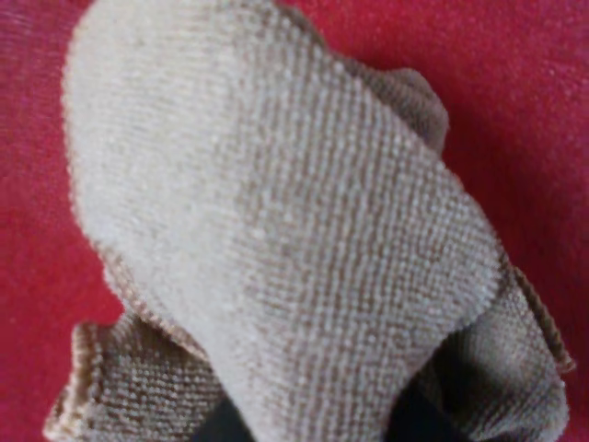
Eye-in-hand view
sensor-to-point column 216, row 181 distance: 70 mm
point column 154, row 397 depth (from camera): 95 mm
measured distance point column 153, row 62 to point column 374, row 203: 34 mm
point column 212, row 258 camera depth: 72 mm
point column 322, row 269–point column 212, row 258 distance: 14 mm
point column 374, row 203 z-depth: 71 mm
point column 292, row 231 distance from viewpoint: 69 mm
